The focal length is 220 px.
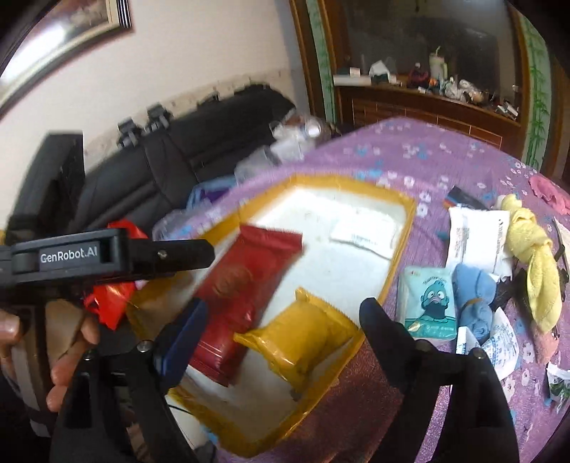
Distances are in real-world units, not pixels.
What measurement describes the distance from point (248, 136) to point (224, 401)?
1238 millimetres

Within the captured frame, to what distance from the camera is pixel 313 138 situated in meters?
1.051

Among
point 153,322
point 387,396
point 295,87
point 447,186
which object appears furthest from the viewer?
point 295,87

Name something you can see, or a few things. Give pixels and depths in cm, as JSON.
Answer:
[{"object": "yellow packet", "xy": [303, 335], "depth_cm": 14.6}, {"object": "tabletop", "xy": [410, 160], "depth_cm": 38.1}]

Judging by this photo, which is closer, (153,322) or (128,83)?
(153,322)

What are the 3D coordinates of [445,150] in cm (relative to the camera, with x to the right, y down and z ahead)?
(40.2, -21.9, 40.3)

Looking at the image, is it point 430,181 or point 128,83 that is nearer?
point 430,181

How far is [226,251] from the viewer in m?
0.240

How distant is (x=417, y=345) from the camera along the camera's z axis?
0.066m

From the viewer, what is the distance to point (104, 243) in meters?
0.073

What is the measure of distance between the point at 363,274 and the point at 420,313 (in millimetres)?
74

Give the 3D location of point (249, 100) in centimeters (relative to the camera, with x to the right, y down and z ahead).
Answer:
(-20.7, -81.9, 110.6)

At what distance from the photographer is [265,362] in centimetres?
15.8

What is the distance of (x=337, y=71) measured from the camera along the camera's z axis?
1.095 metres

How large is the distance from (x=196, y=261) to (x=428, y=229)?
10.43 inches

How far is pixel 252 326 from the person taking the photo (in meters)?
0.178

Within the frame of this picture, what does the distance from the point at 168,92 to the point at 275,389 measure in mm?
1418

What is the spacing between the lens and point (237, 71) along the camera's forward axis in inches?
45.11
